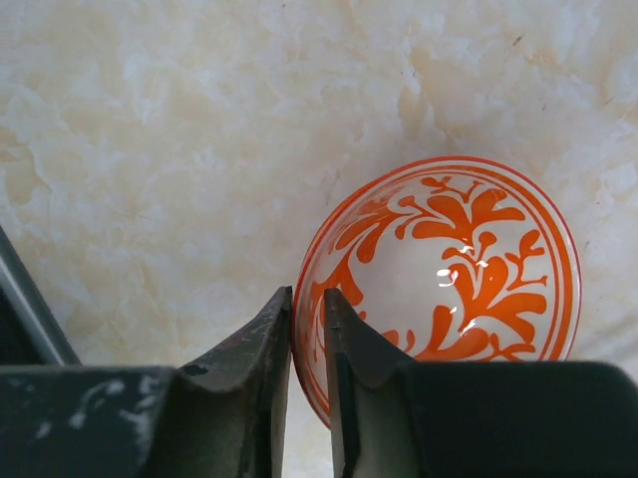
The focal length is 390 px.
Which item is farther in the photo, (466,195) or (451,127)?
(451,127)

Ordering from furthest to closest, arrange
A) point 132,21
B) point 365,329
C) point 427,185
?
point 132,21
point 427,185
point 365,329

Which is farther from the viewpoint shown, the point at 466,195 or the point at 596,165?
the point at 596,165

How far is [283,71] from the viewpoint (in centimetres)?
22.2

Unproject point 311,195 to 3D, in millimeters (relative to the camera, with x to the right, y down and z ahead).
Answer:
(-4, -26, 221)

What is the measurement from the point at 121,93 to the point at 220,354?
0.214 metres

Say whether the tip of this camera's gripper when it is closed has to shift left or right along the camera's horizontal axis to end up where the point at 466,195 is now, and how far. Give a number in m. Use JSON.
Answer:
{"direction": "right", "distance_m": 0.064}

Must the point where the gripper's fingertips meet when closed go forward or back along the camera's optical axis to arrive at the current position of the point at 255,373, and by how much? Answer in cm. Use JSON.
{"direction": "back", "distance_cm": 7.7}

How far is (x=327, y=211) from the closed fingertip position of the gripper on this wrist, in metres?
0.081

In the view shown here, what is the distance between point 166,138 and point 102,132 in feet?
0.142

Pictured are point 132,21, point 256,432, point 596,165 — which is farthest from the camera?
point 132,21

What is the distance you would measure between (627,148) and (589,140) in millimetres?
19

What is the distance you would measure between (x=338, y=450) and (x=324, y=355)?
0.060 m

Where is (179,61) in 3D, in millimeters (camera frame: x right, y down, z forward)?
(-83, -108, 231)

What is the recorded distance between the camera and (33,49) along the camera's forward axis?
243 mm

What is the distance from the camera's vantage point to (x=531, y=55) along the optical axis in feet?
0.670

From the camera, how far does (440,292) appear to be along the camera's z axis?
0.177 m

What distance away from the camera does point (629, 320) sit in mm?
200

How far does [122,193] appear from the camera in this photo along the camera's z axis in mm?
237

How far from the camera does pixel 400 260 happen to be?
0.564 ft

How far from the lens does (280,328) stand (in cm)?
10.8

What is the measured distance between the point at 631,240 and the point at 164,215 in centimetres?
25.7

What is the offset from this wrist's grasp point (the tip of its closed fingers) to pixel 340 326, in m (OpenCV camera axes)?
(0.010, 0.002, -0.044)

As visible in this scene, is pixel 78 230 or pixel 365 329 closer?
pixel 365 329

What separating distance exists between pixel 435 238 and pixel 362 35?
0.125 metres

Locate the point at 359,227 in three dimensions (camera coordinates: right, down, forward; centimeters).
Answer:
(1.6, -0.6, 15.9)

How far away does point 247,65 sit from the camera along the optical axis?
225mm
